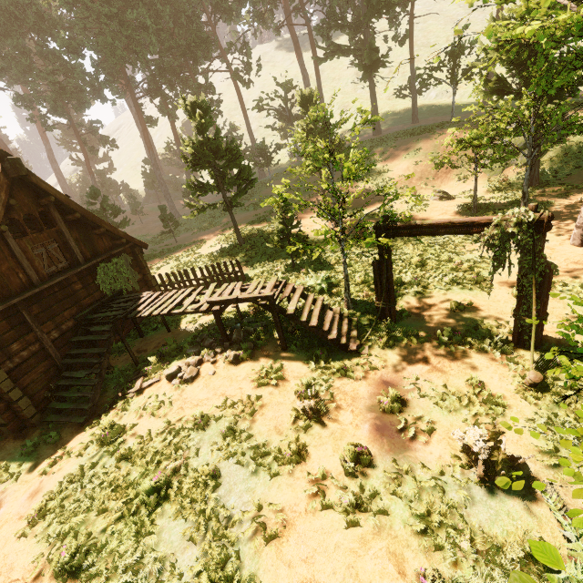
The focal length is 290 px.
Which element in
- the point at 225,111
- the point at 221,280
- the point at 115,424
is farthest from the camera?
the point at 225,111

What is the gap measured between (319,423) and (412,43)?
138 feet

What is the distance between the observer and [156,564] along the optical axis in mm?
5078

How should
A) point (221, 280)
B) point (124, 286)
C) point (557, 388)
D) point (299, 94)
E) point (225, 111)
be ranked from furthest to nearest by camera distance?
point (225, 111)
point (299, 94)
point (221, 280)
point (124, 286)
point (557, 388)

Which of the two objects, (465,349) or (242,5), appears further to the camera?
(242,5)

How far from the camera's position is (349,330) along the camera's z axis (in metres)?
9.75

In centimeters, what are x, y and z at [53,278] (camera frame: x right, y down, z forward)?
(-896, -50, 1096)

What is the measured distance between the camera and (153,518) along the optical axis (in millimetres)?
5773

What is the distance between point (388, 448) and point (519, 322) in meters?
4.89

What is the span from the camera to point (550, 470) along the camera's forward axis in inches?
204

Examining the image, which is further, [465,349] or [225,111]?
[225,111]

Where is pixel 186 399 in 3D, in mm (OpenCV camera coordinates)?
(-3017, 3096, 8359)

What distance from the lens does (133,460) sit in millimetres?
7043

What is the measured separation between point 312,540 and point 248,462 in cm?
206

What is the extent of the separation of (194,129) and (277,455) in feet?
54.7

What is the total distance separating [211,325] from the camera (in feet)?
37.8

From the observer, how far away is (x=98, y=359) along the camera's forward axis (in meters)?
9.57

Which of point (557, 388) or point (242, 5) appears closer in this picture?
point (557, 388)

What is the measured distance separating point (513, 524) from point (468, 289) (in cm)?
760

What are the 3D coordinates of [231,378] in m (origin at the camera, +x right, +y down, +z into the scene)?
(-1.79, 2.61, 8.76)

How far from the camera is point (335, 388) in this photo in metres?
7.98

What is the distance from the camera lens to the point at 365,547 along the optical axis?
4.73 metres

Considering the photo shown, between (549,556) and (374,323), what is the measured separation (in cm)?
825
